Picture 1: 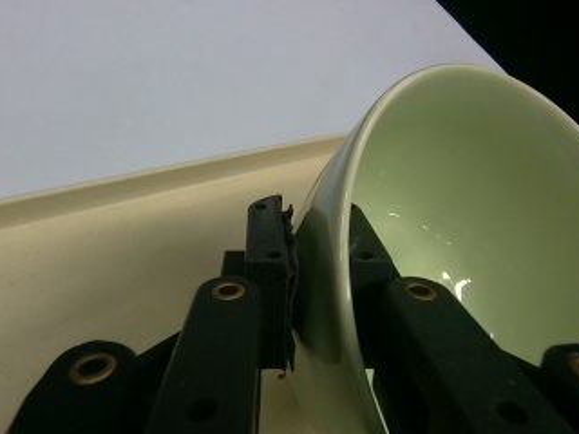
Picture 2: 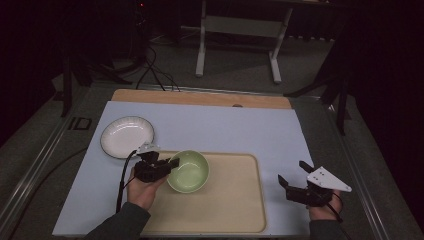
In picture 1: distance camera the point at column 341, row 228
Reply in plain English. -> Depth: 8.0 centimetres.
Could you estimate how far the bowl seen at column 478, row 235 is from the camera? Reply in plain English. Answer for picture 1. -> About 18.4 centimetres from the camera.
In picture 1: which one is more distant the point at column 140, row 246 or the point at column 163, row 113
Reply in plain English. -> The more distant is the point at column 163, row 113.
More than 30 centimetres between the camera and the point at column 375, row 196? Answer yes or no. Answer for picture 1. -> no
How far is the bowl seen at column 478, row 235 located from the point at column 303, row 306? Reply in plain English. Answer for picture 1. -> The distance is about 12.6 centimetres.
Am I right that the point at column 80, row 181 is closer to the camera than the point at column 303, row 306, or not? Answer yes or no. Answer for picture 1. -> no
